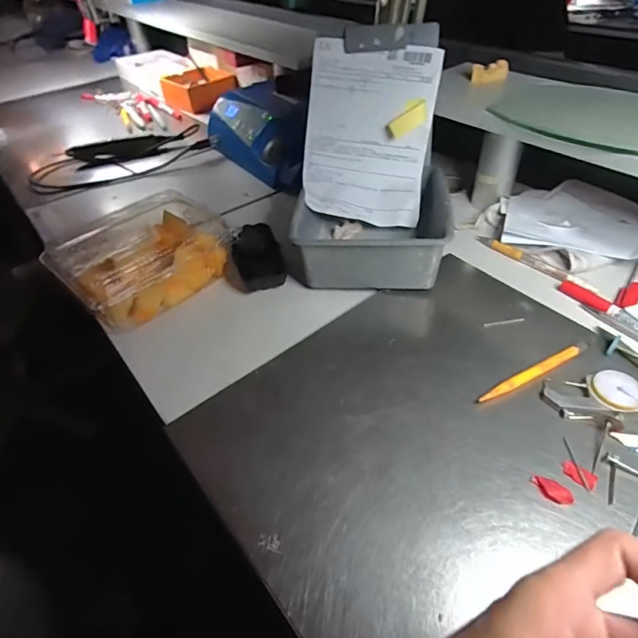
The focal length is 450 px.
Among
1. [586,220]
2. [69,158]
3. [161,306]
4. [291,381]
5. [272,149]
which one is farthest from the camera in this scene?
[69,158]

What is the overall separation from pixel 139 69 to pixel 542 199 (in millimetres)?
1069

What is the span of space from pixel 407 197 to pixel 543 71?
0.233 meters

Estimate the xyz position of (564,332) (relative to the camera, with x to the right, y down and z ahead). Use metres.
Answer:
(0.235, 0.013, 0.427)

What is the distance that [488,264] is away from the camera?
511 millimetres

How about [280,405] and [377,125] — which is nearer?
[280,405]

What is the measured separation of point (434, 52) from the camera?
1.644 feet

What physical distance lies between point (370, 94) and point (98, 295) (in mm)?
375

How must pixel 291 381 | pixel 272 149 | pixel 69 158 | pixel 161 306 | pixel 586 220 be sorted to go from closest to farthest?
pixel 291 381 < pixel 161 306 < pixel 586 220 < pixel 272 149 < pixel 69 158

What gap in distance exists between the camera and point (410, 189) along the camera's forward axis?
0.548 metres

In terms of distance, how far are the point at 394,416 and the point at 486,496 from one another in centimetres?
8.7

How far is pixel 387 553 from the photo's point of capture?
0.288m

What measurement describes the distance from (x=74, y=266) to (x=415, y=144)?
400 millimetres

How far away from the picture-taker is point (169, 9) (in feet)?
4.139

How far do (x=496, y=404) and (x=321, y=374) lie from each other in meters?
0.148

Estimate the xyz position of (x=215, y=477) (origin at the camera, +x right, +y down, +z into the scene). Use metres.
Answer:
(-0.078, 0.120, 0.337)

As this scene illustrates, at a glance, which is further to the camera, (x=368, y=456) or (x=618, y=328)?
(x=618, y=328)

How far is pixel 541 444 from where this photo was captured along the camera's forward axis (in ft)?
1.099

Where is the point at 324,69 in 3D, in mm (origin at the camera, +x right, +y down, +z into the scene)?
(6, -293, 524)

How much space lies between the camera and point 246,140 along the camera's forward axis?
0.714m

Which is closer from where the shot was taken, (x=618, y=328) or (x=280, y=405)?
(x=280, y=405)

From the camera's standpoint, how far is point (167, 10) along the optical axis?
1.259 meters

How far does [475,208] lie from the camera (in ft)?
1.976
